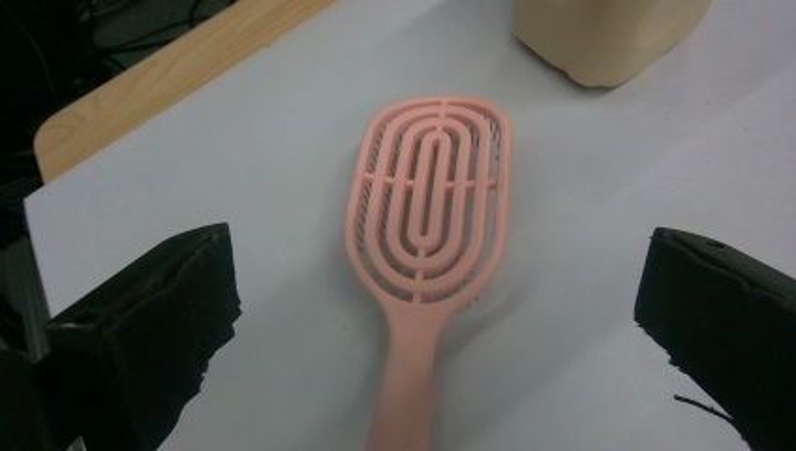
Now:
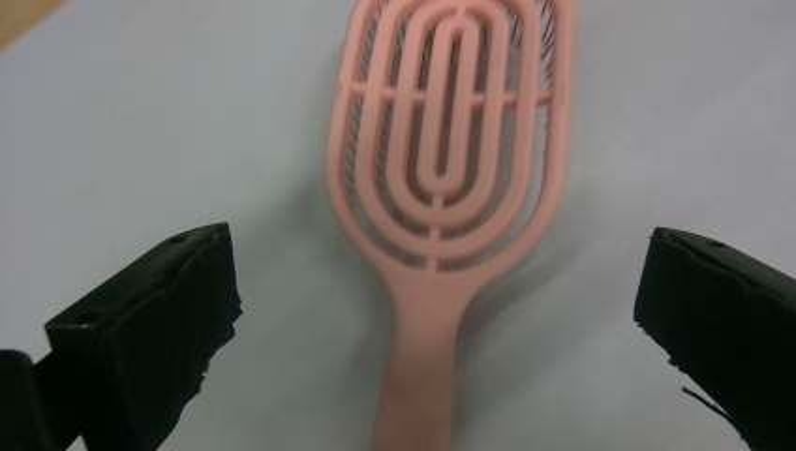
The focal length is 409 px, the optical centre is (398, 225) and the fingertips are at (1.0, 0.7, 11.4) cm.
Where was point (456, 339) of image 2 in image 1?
[434, 357]
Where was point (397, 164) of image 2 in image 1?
[393, 228]
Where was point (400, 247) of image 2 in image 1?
[395, 285]
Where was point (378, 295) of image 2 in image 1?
[378, 330]
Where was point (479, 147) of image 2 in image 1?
[451, 217]
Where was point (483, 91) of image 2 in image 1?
[452, 180]
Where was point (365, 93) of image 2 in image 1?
[372, 180]
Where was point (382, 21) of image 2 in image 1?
[386, 133]
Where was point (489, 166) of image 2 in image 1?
[456, 229]
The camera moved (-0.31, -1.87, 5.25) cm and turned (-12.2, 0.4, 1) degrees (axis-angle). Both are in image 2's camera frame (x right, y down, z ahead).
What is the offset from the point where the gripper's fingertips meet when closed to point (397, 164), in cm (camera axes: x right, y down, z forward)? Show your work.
In image 1: (393, 228)
Lens distortion: small
Without the rotation = (393, 228) rotated by (12.2, -0.4, -1) degrees = (389, 140)
Parallax in y = 140 - 164 = -24 px
Pixels from centre = 140 - 225 = -85 px
Depth = (focal length * move down - pixels from centre * move ahead) / parallax = (409 * (-1.87) - (-85) * 5.25) / (-24) = (-764.83 - (-446.25)) / (-24) = -318.58 / (-24) = 13.3 cm
Right of the camera = (x - centre x) * depth / focal length = (397 - 398) * 13.3 / 409 = 0.0 cm
Down from the camera = (y - centre y) * depth / focal length = (164 - 225) * 13.3 / 409 = -2.0 cm
Offset = (right, down, depth) - fingertips = (0.0, -2.0, 13.3) - (1.0, 0.7, 11.4) = (-1.0, -2.7, 1.9) cm
Between the fingers? no
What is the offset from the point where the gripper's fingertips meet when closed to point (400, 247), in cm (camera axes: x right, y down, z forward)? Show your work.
In image 1: (395, 285)
Lens distortion: small
Without the rotation = (395, 285) rotated by (12.2, -0.4, -1) degrees = (392, 198)
Parallax in y = 198 - 247 = -49 px
Pixels from centre = 198 - 225 = -27 px
Depth = (focal length * move down - pixels from centre * move ahead) / parallax = (409 * (-1.87) - (-27) * 5.25) / (-49) = (-764.83 - (-141.75)) / (-49) = -623.08 / (-49) = 12.7 cm
Right of the camera = (x - centre x) * depth / focal length = (400 - 398) * 12.7 / 409 = 0.1 cm
Down from the camera = (y - centre y) * depth / focal length = (247 - 225) * 12.7 / 409 = 0.7 cm
Offset = (right, down, depth) - fingertips = (0.1, 0.7, 12.7) - (1.0, 0.7, 11.4) = (-0.9, 0.0, 1.3) cm
Between the fingers? maybe
